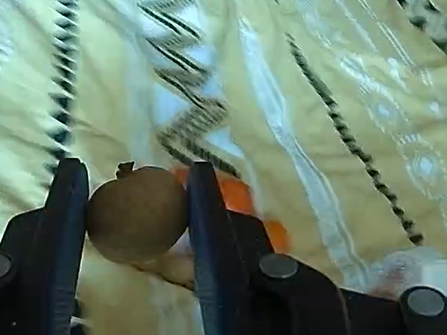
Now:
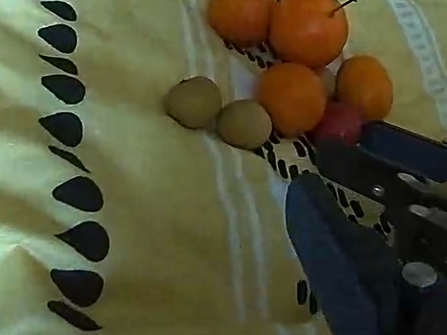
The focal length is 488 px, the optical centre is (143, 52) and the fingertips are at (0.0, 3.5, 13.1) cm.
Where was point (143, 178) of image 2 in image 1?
[112, 300]
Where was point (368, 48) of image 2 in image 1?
[274, 215]
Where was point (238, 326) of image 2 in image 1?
out of view
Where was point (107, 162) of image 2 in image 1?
[89, 289]
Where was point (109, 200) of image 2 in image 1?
[90, 311]
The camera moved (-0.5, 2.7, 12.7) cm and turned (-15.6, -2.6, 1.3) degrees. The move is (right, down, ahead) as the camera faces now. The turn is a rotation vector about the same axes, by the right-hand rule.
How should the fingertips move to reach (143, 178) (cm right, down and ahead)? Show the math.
Same point in image 1: (112, 300)
Lens distortion: too large to triangulate
Depth ≈ 19.4 cm
Right of the camera = (x - centre x) · depth / focal length = (143 - 143) · 19.4 / 488 = 0.0 cm
Down from the camera = (y - centre y) · depth / focal length = (178 - 52) · 19.4 / 488 = 5.0 cm
From the fingertips = (right, down, depth) - fingertips = (0.0, 5.0, 19.4) - (0.0, 3.5, 13.1) = (0.0, 1.5, 6.3) cm
Would the fingertips close on that exact spot? no
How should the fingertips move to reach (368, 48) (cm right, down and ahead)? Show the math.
Same point in image 1: (274, 215)
Lens distortion: noticeable, but triangulation still works here
With the camera's turn undone = (274, 215) rotated by (15.6, 2.6, -1.3) degrees = (293, 75)
Parallax in x = 293 - 368 = -75 px
Pixels from centre = 293 - 143 = 150 px
Depth = (focal length · move right - pixels from centre · move ahead) / parallax = (488 · (-0.5) - 150 · 12.7) / (-75) = (-244 - 1905) / (-75) = -2149 / (-75) = 28.7 cm
Right of the camera ≈ 14.3 cm
Down from the camera ≈ -0.3 cm
From the fingertips = (right, down, depth) - fingertips = (14.3, -0.3, 28.7) - (0.0, 3.5, 13.1) = (14.3, -3.8, 15.6) cm
Would the fingertips close on that exact spot? no
